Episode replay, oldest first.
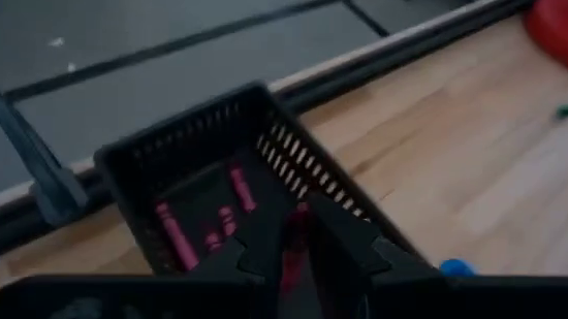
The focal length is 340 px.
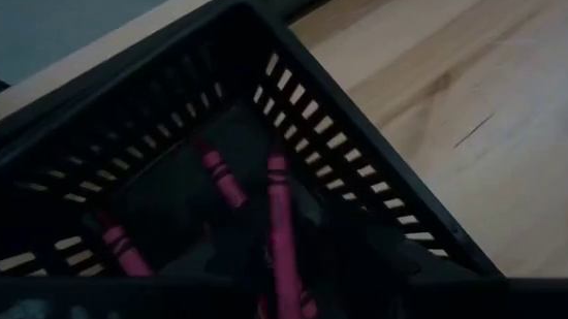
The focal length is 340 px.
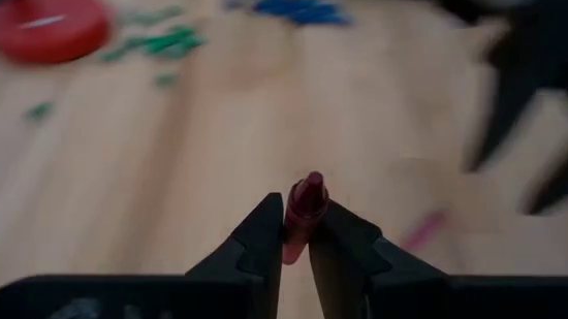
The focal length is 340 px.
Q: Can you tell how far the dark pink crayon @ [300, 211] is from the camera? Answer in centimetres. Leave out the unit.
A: 8.5
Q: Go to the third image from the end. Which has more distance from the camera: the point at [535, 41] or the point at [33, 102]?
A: point at [33, 102]
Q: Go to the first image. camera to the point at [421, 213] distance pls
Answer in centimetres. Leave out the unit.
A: 25.2
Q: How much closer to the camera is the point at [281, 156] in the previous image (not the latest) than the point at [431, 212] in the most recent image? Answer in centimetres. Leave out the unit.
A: 16.0
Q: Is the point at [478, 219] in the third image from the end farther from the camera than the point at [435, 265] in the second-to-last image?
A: yep
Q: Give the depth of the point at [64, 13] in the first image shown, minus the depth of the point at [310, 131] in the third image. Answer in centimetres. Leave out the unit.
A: 110.5
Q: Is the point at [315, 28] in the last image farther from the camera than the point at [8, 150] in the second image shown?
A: yep
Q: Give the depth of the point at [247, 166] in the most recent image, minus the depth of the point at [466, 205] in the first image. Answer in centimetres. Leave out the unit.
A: 5.0
